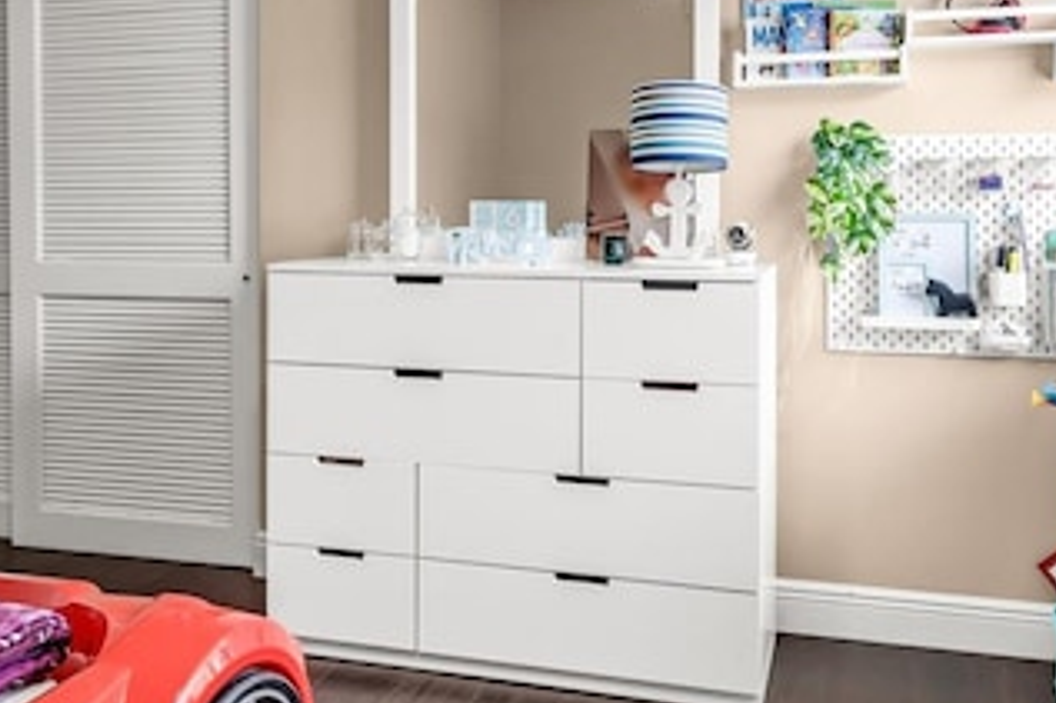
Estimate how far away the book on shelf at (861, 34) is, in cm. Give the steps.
Opposite edges: (827, 39), (905, 39)
Physical span ≈ 20.4 cm
Span in the image = 905 - 827 = 78 px
Focal length ≈ 990 px
Depth = focal length · physical span / span in the image = 990 · 20.4 / 78 = 258.9 cm
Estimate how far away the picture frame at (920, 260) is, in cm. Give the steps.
Opposite edges: (926, 213), (926, 319)
Physical span ≈ 28.0 cm
Span in the image = 319 - 213 = 106 px
Depth = focal length · physical span / span in the image = 990 · 28.0 / 106 = 261.5 cm
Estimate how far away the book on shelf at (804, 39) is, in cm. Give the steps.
Opposite edges: (804, 0), (804, 79)
Physical span ≈ 21.1 cm
Span in the image = 79 - 0 = 79 px
Depth = focal length · physical span / span in the image = 990 · 21.1 / 79 = 264.4 cm
